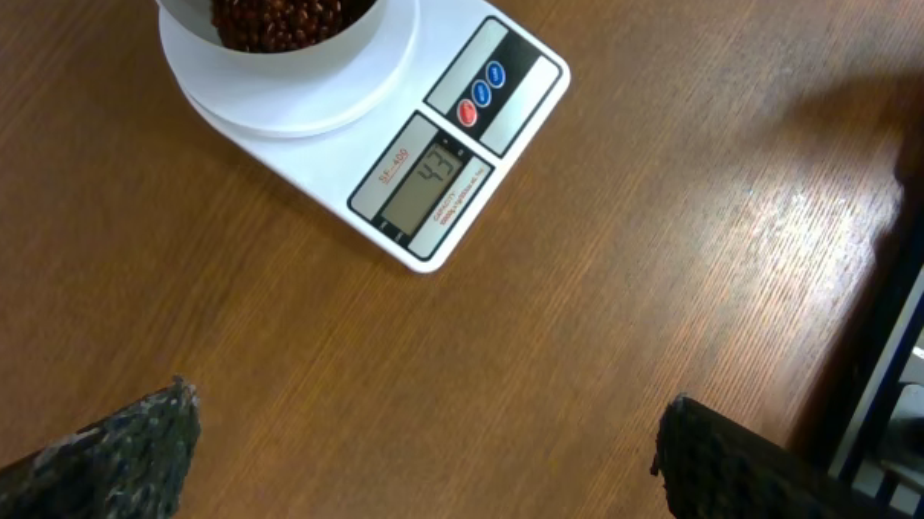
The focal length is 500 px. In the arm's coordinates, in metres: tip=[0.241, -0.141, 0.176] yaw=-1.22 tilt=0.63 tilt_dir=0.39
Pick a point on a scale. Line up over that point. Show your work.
Scale: at (396, 130)
Spot straight below the gripper: (441, 363)
Gap right in the picture ~ -0.026 m
Gap up in the picture ~ 0.129 m
Picture right, in the arm's axes = (cos(yaw), sin(yaw)) = (cos(-1.22), sin(-1.22)) = (0.344, -0.939)
Picture up, in the arm's axes = (-sin(yaw), cos(yaw)) = (0.939, 0.344)
Move = gap right * picture right + gap up * picture up = -0.026 * (0.344, -0.939) + 0.129 * (0.939, 0.344) = (0.112, 0.069) m
New position = tip + move = (0.241, -0.141) + (0.112, 0.069) = (0.353, -0.072) m
Distance to move = sqrt(0.112**2 + 0.069**2) = 0.132 m
Already lined up (within 0.02 m)? 0.132 >= 0.02, so no
